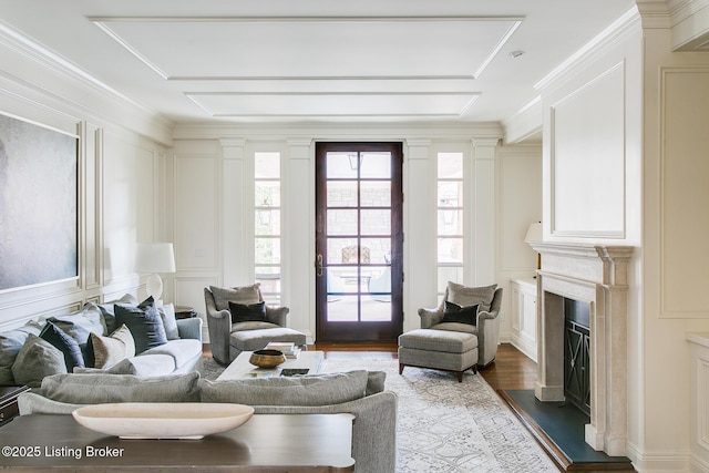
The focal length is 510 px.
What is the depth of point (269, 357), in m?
3.947
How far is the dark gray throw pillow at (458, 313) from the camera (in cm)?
543.4
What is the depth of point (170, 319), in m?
4.676
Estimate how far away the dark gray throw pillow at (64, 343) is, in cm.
317.8
